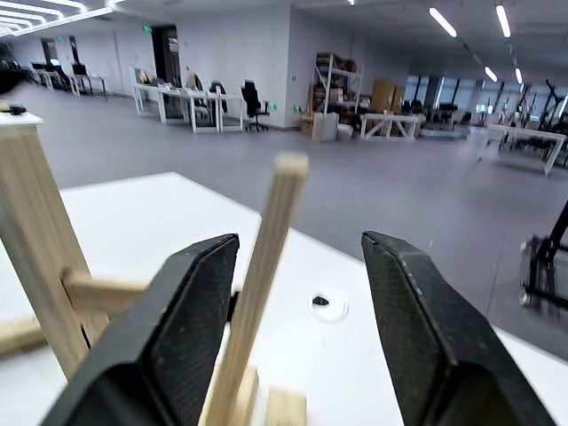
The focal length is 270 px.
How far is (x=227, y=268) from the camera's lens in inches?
3.57

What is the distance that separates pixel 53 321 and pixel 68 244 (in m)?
0.05

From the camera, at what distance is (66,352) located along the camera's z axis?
0.19 metres

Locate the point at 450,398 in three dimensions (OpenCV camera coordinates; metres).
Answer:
(0.031, 0.034, 0.054)

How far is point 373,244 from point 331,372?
0.26 meters

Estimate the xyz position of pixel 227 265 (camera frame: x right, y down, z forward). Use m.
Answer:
(-0.022, 0.013, 0.091)

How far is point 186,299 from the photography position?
0.06 metres

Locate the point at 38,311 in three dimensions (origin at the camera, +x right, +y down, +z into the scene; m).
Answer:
(-0.170, 0.057, 0.178)

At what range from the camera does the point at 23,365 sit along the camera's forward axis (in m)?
0.27

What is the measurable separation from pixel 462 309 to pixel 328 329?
12.21 inches

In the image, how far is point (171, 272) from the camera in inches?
2.61

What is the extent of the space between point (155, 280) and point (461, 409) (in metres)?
0.07

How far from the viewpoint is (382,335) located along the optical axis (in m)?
0.08

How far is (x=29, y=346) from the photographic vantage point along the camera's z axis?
293 mm

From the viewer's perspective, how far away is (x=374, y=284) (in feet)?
0.28

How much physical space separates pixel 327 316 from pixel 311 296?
1.62 inches

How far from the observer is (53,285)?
0.18m

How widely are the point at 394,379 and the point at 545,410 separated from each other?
0.107 feet
